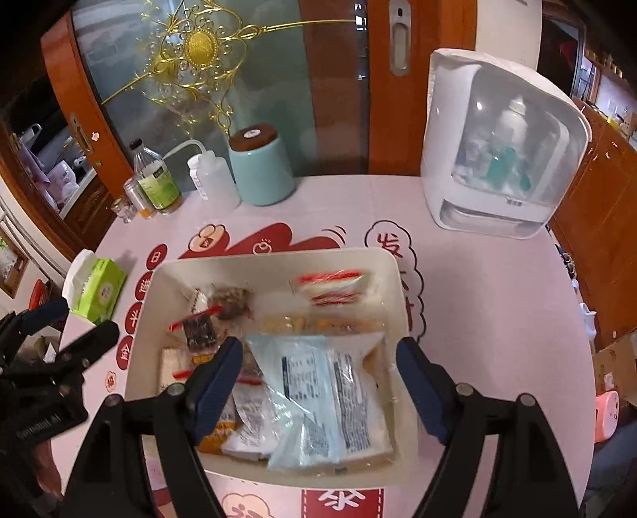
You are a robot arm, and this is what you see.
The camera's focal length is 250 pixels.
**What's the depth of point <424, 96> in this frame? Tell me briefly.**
The range from the camera to point <424, 96> is 13.0 inches.

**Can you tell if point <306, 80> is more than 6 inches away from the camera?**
yes

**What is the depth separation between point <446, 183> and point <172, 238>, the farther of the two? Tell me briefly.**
The camera's distance to point <172, 238> is greater than its distance to point <446, 183> by 5.5 inches.

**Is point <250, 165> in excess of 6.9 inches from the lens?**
yes

